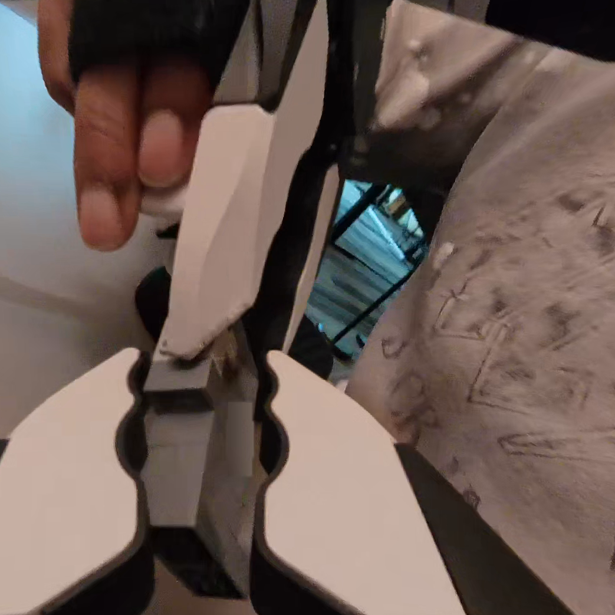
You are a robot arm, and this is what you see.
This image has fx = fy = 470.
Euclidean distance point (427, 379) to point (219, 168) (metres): 0.21
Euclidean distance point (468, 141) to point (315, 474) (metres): 0.33
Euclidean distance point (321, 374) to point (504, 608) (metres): 0.30
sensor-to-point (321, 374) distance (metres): 0.37
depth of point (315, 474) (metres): 0.08
